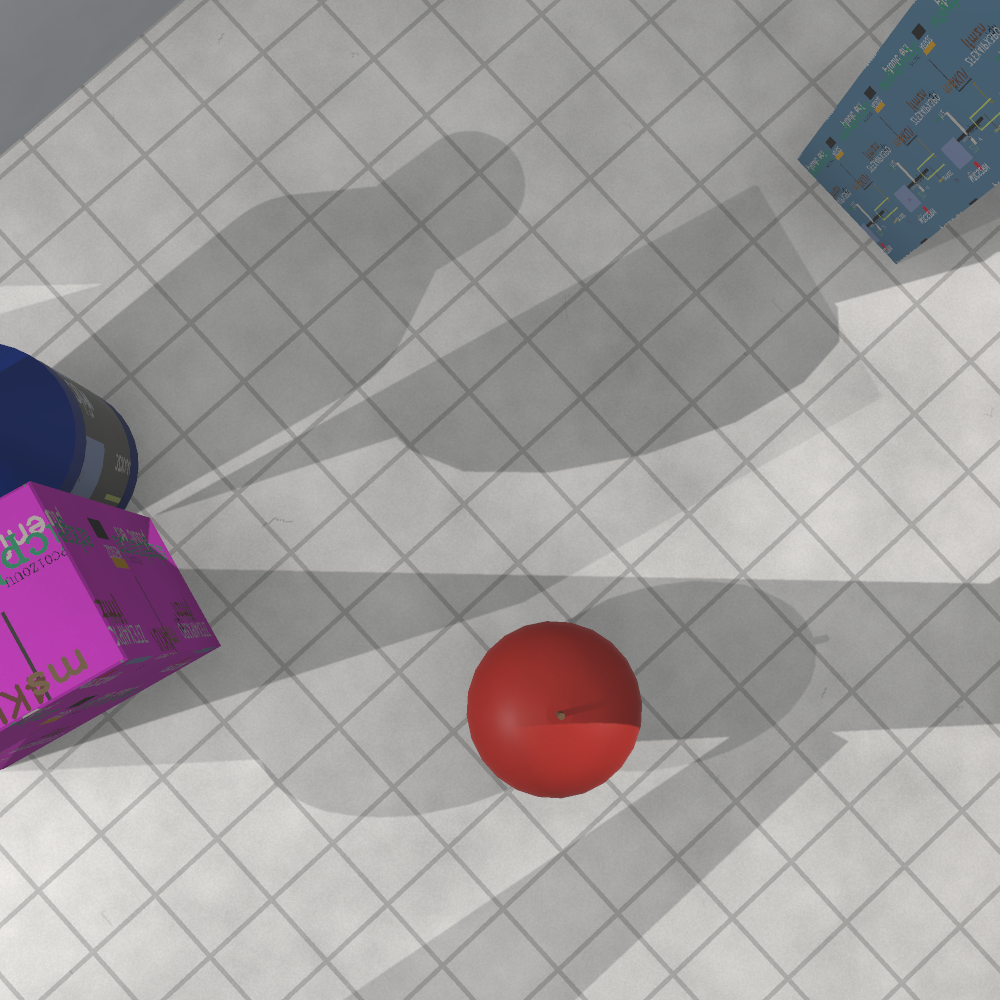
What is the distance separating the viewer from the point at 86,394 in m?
0.541

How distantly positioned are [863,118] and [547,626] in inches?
8.81

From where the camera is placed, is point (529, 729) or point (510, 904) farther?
point (510, 904)

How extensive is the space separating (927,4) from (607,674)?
254 mm

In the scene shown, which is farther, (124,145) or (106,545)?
(124,145)

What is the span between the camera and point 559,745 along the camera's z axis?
0.530 metres

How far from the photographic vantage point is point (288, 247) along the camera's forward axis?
0.603 meters

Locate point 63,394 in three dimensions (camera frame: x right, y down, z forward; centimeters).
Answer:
(-15.0, -3.6, 49.7)

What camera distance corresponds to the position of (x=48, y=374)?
49.7 centimetres

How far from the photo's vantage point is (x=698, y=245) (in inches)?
23.95

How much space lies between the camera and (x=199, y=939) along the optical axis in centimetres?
58.0

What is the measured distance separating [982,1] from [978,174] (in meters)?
0.086

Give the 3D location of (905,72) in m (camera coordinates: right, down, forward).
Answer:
(0.137, -0.145, 0.489)

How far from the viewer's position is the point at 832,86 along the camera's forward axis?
0.615 metres

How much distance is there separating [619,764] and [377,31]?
1.051ft

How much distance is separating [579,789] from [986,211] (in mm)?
299

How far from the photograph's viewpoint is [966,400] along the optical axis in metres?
0.606

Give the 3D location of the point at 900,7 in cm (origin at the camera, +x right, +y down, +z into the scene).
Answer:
(17.2, -21.1, 61.9)

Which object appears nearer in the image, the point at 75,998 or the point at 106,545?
the point at 106,545

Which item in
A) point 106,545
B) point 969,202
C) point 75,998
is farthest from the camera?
point 75,998

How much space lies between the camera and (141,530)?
0.558m

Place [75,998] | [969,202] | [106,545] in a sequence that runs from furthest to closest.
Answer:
[75,998] → [969,202] → [106,545]

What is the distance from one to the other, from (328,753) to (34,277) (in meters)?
0.231
